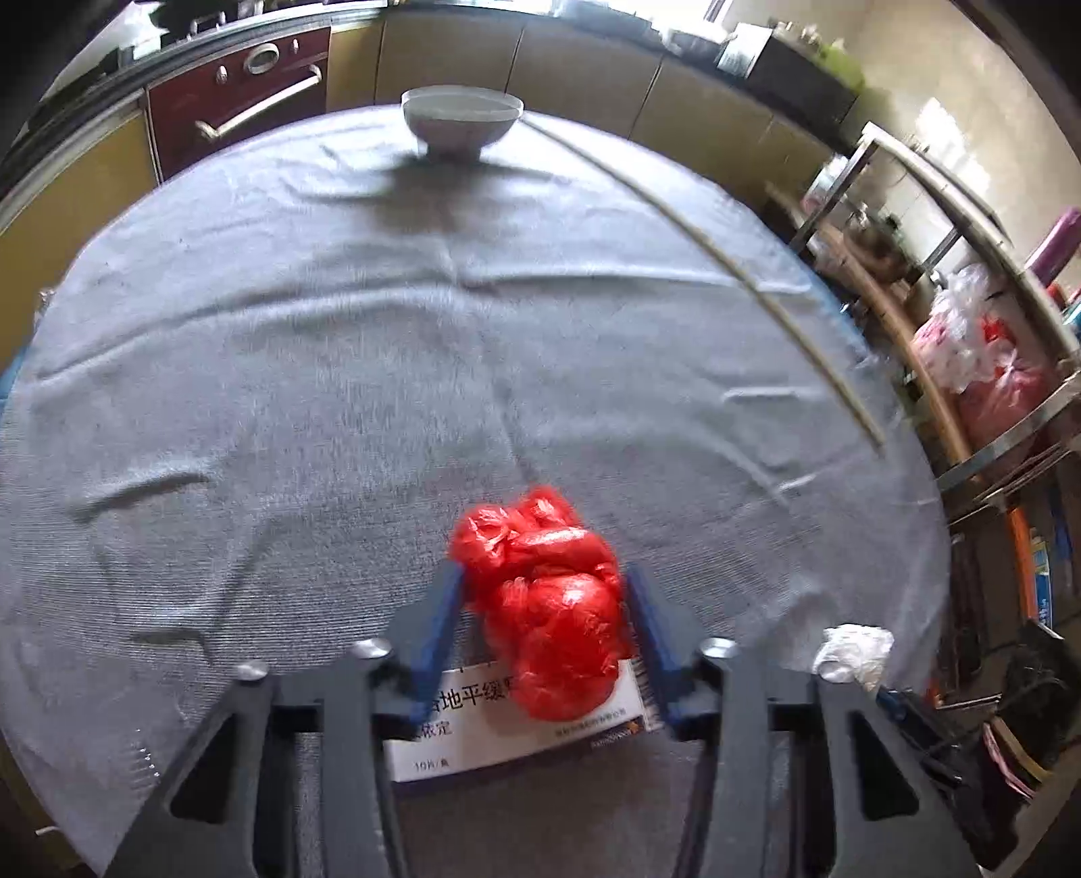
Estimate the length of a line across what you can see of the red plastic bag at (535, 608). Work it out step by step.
Real size ≈ 4.2 cm
Endpoints: (485, 632), (617, 569)
Apparent size = √((617 - 485)² + (632 - 569)²) = 146 px
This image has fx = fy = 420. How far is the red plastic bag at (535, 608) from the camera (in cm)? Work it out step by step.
Distance from the camera = focal length · real size / apparent size = 420 · 4.2 / 146 = 12.1 cm
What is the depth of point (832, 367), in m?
0.305
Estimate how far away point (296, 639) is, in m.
0.132
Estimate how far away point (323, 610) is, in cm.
14.0
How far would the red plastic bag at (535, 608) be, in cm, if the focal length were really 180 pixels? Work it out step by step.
Distance from the camera = focal length · real size / apparent size = 180 · 4.2 / 146 = 5.2 cm
